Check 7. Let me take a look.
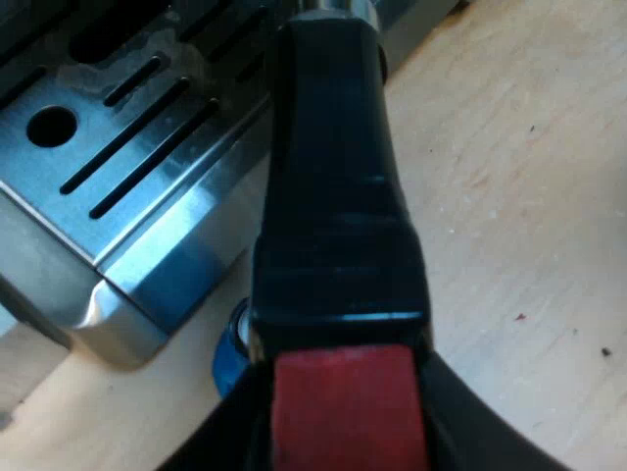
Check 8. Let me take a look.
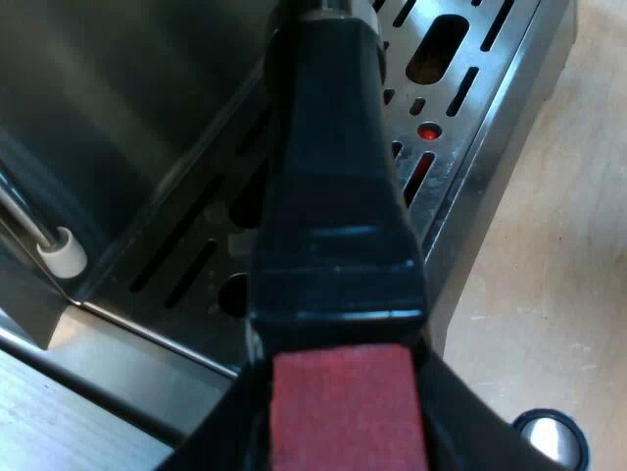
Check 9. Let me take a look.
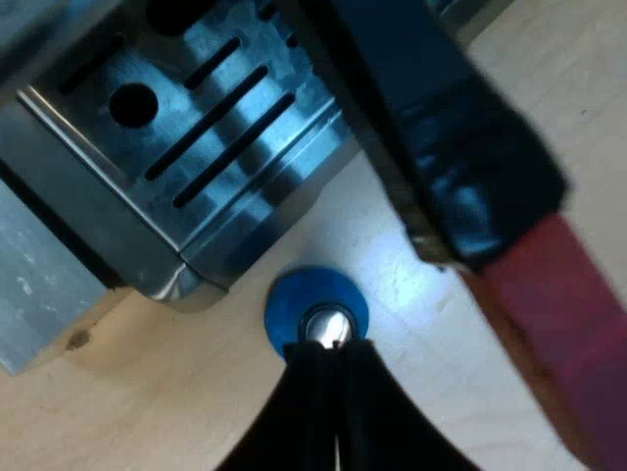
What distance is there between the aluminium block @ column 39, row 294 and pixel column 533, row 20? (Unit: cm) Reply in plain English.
roughly 26.7 cm
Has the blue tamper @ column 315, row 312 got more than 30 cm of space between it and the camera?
No.
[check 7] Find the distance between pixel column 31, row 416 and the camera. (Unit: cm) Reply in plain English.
Maybe 24.6 cm.
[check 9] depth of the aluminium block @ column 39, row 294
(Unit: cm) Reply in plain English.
Roughly 23.5 cm.
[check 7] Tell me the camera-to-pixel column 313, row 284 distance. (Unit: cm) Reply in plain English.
Close to 8.5 cm.
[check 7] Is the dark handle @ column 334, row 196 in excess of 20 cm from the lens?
No.
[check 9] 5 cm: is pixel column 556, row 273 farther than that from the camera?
Yes.
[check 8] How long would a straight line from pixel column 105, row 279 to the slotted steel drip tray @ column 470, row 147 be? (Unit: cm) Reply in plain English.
I get 16.8 cm.
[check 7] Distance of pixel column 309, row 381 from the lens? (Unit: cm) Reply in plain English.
About 8.2 cm.
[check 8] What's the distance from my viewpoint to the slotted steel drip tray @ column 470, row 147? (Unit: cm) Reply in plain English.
Maybe 27.2 cm.
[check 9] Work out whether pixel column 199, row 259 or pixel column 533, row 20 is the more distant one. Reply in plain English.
I think pixel column 533, row 20.
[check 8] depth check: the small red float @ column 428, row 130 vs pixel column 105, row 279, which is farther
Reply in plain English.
That's the small red float @ column 428, row 130.
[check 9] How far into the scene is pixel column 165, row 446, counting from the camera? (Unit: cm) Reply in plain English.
28.8 cm from the camera.
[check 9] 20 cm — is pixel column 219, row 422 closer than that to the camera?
No.
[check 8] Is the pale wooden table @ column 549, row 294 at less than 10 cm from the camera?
No.
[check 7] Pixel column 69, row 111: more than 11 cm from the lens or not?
Yes.
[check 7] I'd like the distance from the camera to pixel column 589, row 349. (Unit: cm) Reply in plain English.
Depth: 26.1 cm.
